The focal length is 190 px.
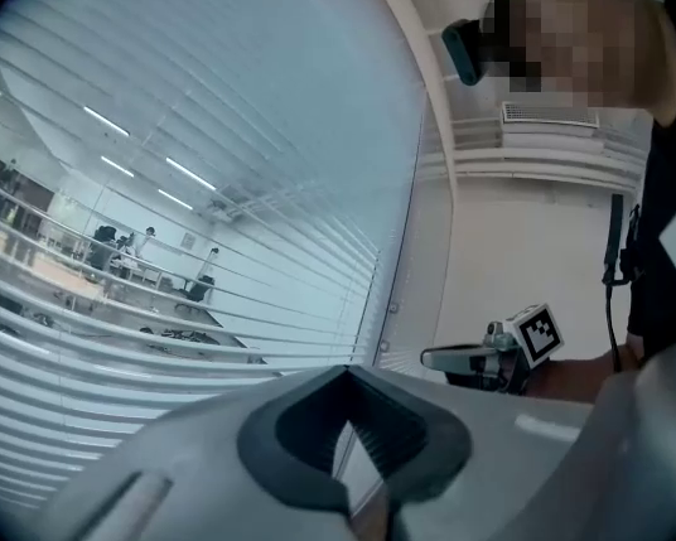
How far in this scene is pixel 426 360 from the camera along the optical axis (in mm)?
232

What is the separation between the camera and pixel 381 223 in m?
0.477

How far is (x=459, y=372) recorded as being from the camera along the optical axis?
21.0cm

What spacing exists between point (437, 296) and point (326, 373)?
1.245 metres

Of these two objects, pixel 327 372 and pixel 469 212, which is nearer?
pixel 327 372

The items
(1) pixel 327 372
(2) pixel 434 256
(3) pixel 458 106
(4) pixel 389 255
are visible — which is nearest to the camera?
(1) pixel 327 372

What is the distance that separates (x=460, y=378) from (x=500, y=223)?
6.288 ft

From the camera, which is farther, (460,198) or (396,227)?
(460,198)

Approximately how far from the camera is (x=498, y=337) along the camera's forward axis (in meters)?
0.196

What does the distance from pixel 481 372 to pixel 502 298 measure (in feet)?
5.040

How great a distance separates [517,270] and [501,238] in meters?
0.327

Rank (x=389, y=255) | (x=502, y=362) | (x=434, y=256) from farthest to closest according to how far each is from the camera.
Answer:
(x=434, y=256)
(x=389, y=255)
(x=502, y=362)

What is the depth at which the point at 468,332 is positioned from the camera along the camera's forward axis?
126.3 centimetres

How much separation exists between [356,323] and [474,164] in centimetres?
204.6

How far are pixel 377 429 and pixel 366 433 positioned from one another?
1.3 centimetres

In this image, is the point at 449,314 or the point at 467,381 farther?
the point at 449,314

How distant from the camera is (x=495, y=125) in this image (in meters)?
1.229

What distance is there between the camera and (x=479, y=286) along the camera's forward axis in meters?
1.344

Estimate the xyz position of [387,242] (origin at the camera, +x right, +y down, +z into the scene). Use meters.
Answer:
(0.137, -0.077, 0.510)

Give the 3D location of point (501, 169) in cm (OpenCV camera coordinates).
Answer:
(154.7, -96.7, 133.4)

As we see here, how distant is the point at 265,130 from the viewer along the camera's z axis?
7.99 inches

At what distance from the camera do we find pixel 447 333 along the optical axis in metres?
1.318

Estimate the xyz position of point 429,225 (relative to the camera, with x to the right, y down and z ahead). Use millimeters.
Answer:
(433, -217, 835)
